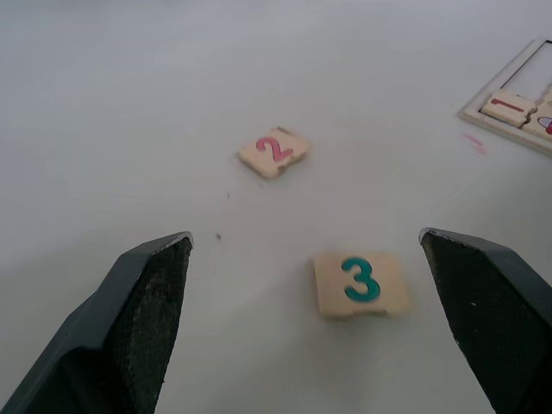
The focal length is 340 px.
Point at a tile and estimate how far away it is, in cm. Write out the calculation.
Location: (355, 284)
Endpoints: (316, 285), (403, 281)
Size in the image = sqrt((403 - 316)^2 + (285 - 281)^2) = 87 px
Real size ≈ 3.6 cm
Depth = focal length * real size / size in the image = 340 * 3.6 / 87 = 14.1 cm
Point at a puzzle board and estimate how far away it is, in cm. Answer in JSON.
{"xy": [498, 108], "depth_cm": 23.1}
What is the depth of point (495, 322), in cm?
6.9
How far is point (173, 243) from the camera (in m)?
0.087
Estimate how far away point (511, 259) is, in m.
0.072
